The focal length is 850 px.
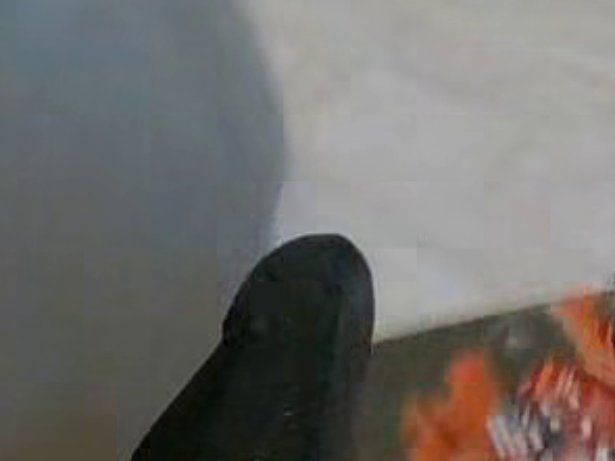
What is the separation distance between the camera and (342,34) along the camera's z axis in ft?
1.444

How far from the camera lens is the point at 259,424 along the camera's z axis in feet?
0.219

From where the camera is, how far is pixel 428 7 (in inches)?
18.61

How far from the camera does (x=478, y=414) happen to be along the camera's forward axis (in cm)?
26.4

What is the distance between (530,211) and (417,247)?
0.184ft

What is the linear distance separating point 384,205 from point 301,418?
0.279 metres

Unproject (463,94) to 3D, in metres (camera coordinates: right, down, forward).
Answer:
(0.076, -0.066, 0.408)

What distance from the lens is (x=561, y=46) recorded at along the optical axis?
45.1 cm

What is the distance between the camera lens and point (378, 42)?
1.439ft

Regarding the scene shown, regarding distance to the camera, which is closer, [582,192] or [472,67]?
[582,192]

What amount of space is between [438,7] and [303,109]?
136 millimetres

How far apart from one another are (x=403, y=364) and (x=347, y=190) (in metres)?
0.092

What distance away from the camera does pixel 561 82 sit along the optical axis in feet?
1.395

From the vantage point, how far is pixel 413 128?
0.386m

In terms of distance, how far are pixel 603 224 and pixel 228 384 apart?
301 millimetres

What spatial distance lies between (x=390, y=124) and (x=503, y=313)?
0.122 m

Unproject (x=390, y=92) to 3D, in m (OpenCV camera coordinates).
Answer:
(0.040, -0.065, 0.404)

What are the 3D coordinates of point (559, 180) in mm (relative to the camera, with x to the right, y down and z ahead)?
(111, -22, 364)

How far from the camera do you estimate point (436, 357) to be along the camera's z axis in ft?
0.919
